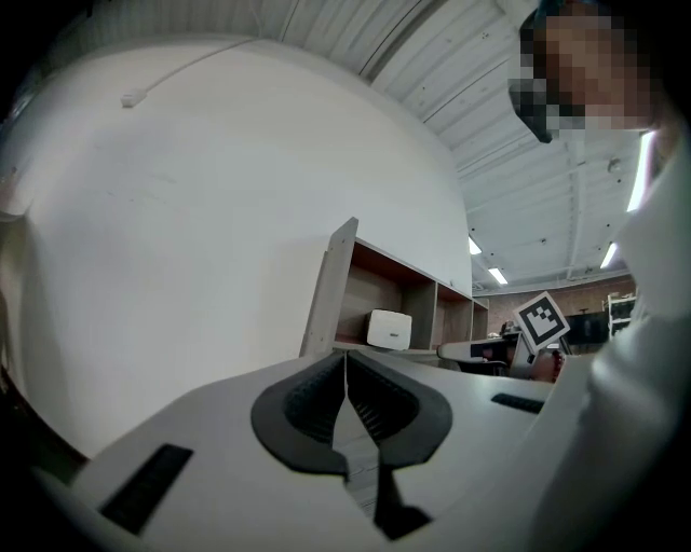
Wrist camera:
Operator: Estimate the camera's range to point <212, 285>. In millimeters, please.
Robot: 302 millimeters
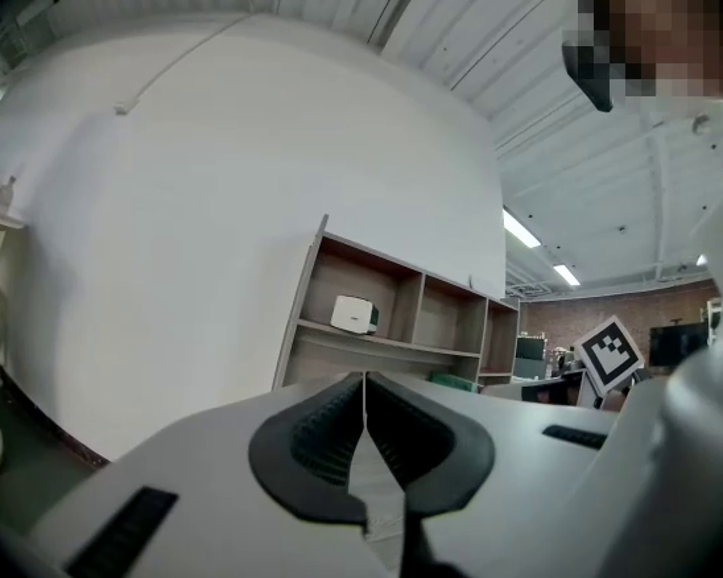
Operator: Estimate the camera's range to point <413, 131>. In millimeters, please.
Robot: 808 millimeters
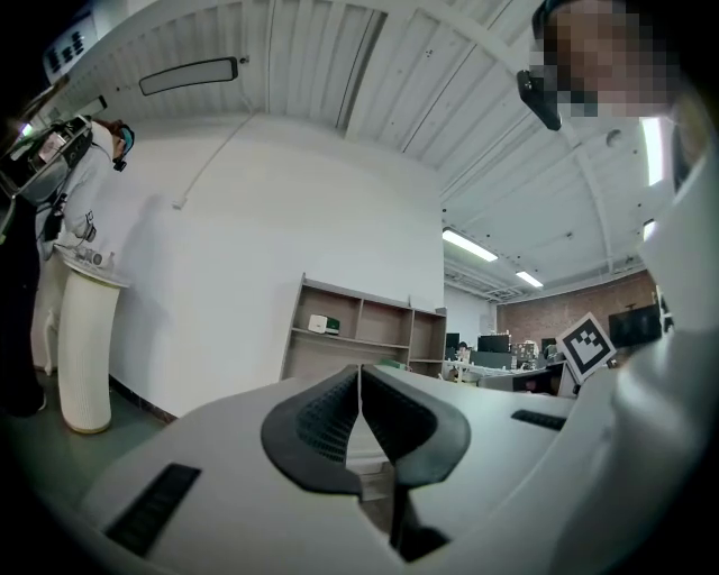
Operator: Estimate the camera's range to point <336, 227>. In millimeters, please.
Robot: 1046 millimeters
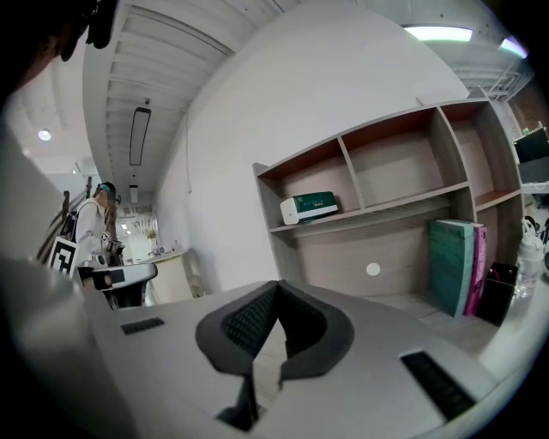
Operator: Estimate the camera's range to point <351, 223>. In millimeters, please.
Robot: 419 millimeters
